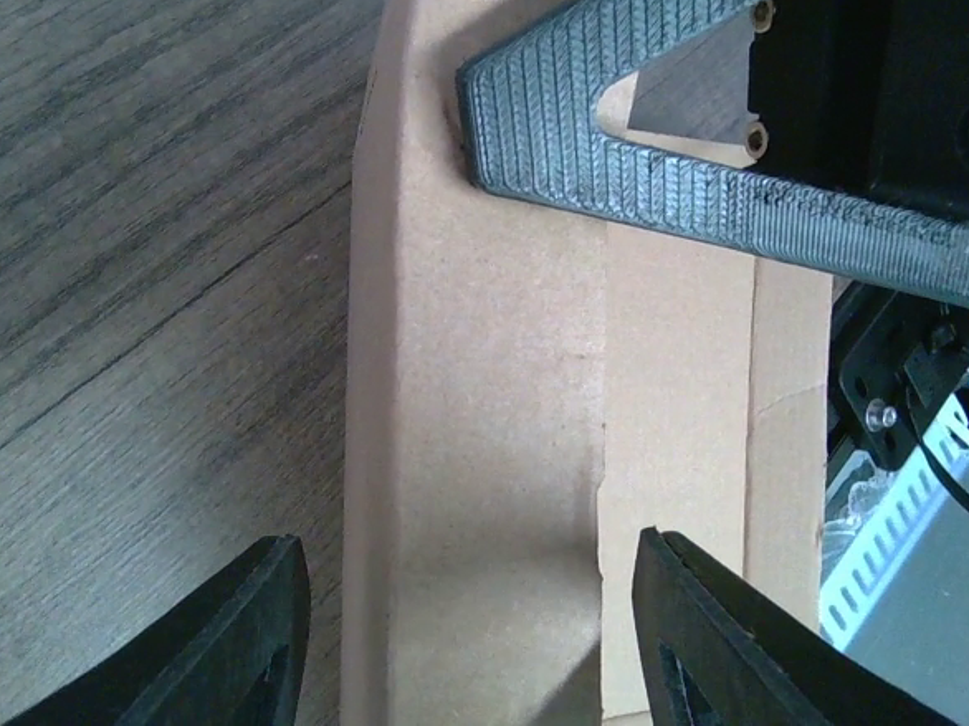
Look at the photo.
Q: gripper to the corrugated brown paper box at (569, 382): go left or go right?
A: Pretty sure it's right.
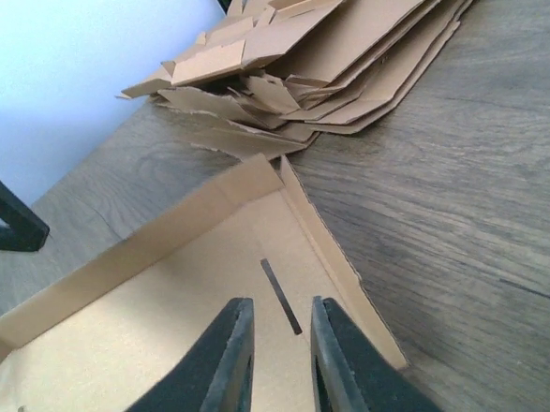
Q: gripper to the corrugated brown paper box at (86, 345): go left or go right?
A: Pretty sure it's left.
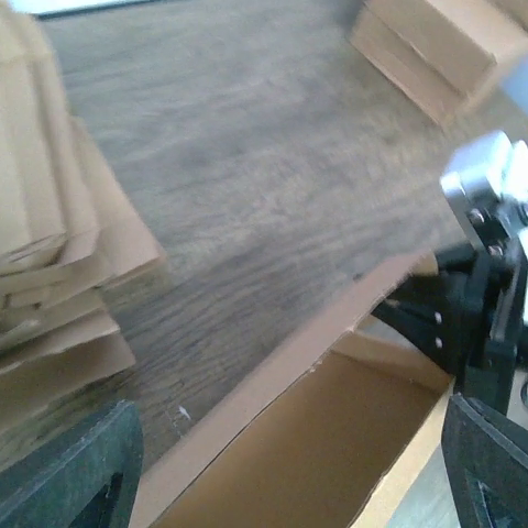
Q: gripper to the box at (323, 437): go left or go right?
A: Pretty sure it's right.
